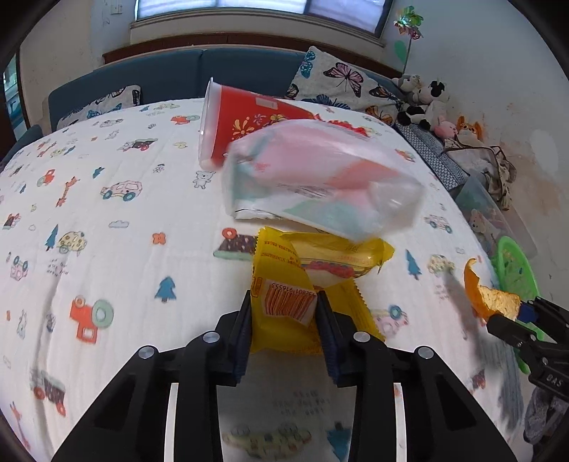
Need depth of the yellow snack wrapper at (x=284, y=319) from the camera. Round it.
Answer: 11 cm.
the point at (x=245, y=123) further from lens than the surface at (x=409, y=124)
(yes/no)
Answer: No.
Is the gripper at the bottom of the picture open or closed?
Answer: It is open, with a gap between its fingers.
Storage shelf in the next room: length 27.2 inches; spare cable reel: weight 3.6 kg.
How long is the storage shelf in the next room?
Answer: 27.2 inches
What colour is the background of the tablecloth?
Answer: The tablecloth's background is white.
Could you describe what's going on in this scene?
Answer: A black robot gripper reaches over a table covered with a white cloth printed with little cars and trees. Crumpled yellow, whitish and red items lie on the cloth, and part of another dark gripper shows at the right. Behind the table are a dark seat with patterned cushions and some stuffed toys.
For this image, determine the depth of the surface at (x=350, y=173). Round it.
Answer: 12 cm.
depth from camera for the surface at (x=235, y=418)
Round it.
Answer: 9 cm.
